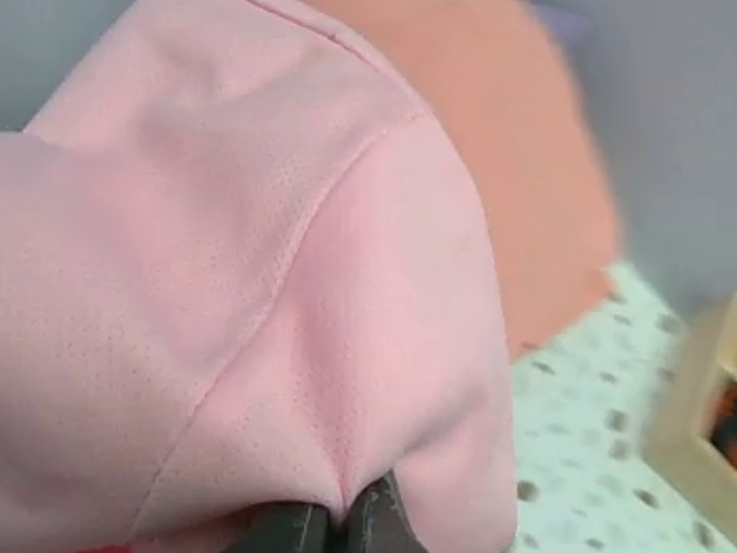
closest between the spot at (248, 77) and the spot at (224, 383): the spot at (224, 383)
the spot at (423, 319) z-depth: 14 cm
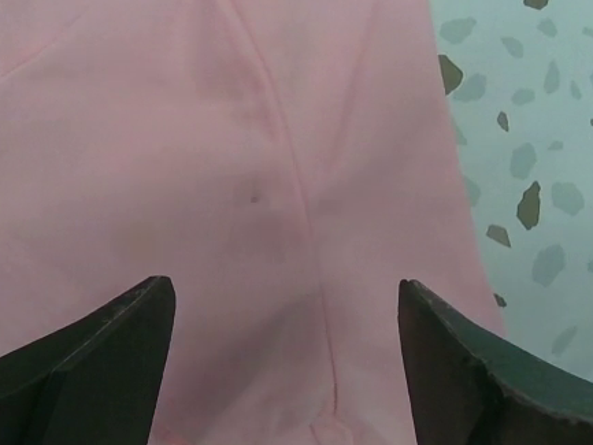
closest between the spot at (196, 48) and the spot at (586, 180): the spot at (196, 48)
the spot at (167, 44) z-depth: 19 cm
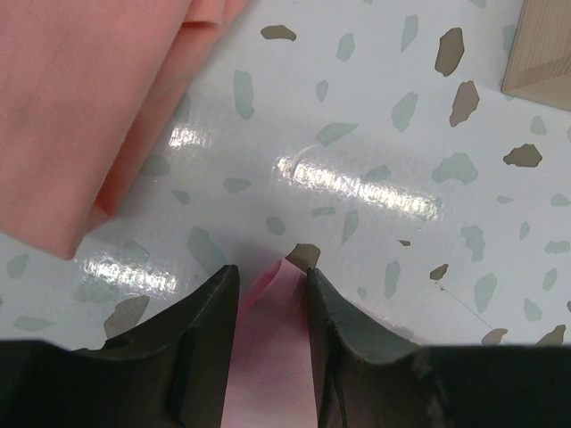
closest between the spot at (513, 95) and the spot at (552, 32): the spot at (552, 32)
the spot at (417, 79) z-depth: 15 cm
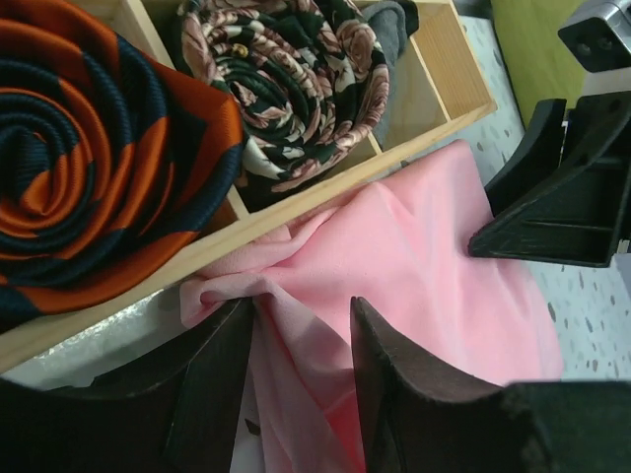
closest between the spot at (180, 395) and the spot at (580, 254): the spot at (180, 395)
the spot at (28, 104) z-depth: 9 cm
